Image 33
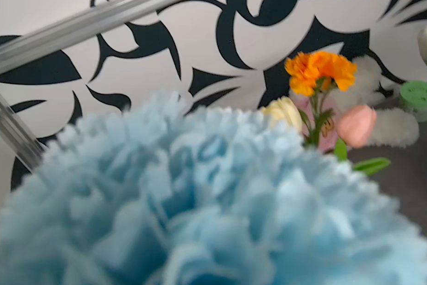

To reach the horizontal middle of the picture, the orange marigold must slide left.
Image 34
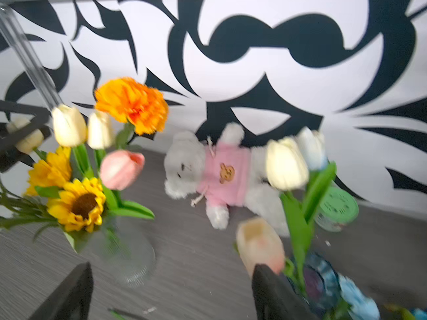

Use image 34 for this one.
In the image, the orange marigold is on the left.
